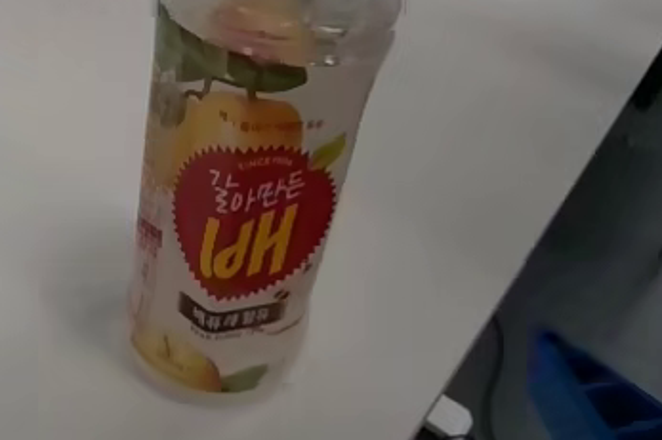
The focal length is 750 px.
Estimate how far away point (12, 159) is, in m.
0.353
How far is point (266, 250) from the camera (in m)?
0.222
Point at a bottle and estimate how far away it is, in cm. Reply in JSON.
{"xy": [275, 14], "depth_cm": 17.9}
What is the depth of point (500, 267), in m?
0.343
